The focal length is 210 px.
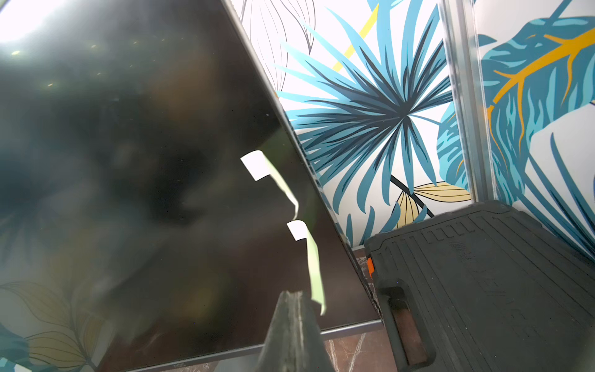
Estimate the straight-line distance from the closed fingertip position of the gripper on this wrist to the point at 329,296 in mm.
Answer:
138

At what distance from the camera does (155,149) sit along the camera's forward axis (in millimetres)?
148

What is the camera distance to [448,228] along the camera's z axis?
0.400 m

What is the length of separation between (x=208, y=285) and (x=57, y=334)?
0.278 metres

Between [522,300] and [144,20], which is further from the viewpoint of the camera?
[522,300]

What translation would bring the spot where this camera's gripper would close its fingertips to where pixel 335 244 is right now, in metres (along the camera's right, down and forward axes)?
(0.036, -0.001, 0.085)

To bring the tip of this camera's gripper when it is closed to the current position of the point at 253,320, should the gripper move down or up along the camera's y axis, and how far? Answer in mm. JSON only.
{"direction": "down", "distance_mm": 101}

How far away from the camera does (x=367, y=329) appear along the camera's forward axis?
0.236m

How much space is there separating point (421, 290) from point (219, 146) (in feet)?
1.217

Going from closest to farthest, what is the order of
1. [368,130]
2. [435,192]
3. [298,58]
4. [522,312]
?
1. [522,312]
2. [298,58]
3. [368,130]
4. [435,192]

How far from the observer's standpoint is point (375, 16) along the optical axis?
38.1cm

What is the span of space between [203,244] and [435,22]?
19.57 inches

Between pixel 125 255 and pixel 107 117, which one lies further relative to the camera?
pixel 125 255

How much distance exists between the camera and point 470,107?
15.67 inches

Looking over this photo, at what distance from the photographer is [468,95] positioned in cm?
39.1

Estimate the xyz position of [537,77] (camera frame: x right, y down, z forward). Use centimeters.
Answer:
(31.7, -12.7, 26.8)

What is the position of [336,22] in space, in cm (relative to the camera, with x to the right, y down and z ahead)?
(8.4, -28.2, 39.3)

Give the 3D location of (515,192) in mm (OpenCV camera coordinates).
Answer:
(418, 17, 390)

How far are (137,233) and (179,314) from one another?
121mm

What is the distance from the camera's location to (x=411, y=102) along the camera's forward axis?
1.420 feet

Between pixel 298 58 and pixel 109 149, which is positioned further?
pixel 298 58

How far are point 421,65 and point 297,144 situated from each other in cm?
40.4

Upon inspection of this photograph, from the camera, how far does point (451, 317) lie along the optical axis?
0.290 meters

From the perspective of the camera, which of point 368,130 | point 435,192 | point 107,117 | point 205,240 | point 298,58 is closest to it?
point 107,117

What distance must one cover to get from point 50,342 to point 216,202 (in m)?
0.392

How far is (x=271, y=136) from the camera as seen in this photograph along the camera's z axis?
0.451ft

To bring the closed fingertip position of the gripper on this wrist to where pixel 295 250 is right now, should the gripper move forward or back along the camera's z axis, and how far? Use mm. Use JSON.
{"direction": "forward", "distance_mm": 91}
